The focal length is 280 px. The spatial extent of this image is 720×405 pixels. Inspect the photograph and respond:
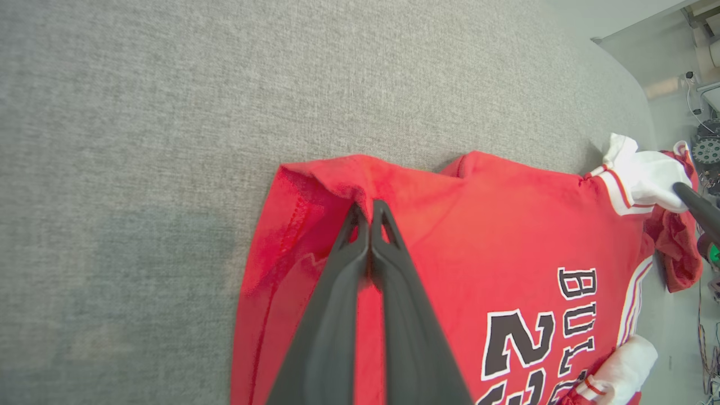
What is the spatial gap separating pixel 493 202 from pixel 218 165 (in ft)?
0.547

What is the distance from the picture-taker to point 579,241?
232 mm

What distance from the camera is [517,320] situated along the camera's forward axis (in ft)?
0.619

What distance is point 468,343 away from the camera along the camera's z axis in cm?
16.7

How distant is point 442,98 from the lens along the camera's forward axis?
0.560 ft

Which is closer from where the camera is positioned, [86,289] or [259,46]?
[86,289]

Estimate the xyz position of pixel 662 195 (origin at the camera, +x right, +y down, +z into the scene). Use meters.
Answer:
(0.299, 0.001, 0.256)

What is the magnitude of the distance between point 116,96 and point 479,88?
0.199 meters

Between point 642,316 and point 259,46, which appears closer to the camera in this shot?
point 259,46

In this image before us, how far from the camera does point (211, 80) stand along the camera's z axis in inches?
4.32

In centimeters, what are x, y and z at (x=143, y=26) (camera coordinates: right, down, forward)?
(-8.2, -6.4, 10.0)

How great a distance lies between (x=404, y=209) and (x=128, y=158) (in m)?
0.119

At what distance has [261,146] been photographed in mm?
116

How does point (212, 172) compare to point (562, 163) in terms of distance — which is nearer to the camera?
point (212, 172)

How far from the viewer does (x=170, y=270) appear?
0.325ft

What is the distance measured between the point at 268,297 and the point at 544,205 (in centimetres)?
21.2

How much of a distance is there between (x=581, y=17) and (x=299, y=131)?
770 mm

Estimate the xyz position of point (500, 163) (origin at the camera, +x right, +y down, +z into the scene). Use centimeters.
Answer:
(9.8, -2.1, 18.8)

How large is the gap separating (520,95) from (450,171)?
10.7 centimetres

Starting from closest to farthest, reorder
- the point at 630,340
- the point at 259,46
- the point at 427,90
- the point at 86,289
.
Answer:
the point at 86,289 → the point at 259,46 → the point at 427,90 → the point at 630,340

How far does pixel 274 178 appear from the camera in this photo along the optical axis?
11.8 centimetres

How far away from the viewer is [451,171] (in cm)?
16.7

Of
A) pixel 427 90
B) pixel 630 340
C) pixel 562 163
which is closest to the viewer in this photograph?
pixel 427 90
